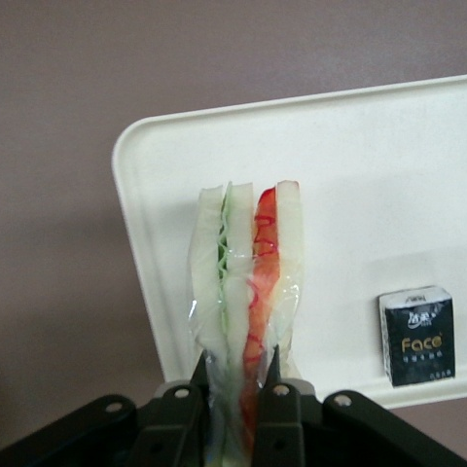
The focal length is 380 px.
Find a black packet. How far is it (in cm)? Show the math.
Position in the image: (415, 315)
Edge pixels: (414, 288), (422, 382)
Size in the image = √((422 - 414)² + (382 - 288)²) = 94 px
Actual size ≈ 7.8 cm
Depth = focal length · actual size / size in the image = 380 · 7.8 / 94 = 31.5 cm
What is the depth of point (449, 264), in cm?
31.3
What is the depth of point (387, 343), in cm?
31.1
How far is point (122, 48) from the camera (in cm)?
26.6
